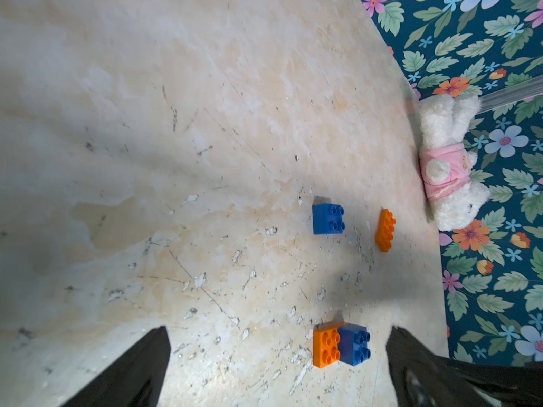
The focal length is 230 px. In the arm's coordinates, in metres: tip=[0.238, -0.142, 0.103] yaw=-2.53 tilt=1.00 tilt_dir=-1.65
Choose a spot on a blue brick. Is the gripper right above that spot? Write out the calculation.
Blue brick: at (355, 343)
Spot straight below the gripper: (187, 311)
Offset right in the picture ~ 0.170 m
Offset up in the picture ~ -0.046 m
Picture right, in the arm's axes = (cos(yaw), sin(yaw)) = (cos(-2.53), sin(-2.53)) = (-0.819, -0.574)
Picture up, in the arm's axes = (-sin(yaw), cos(yaw)) = (0.574, -0.819)
Move = offset right * picture right + offset up * picture up = 0.170 * (-0.819, -0.574) + (-0.046) * (0.574, -0.819) = (-0.166, -0.060) m
Goal = tip + move = (0.238, -0.142) + (-0.166, -0.060) = (0.072, -0.202) m
Distance to move = sqrt((-0.166)**2 + (-0.060)**2) = 0.177 m
Lined up (within 0.02 m)? 0.177 >= 0.02, so no
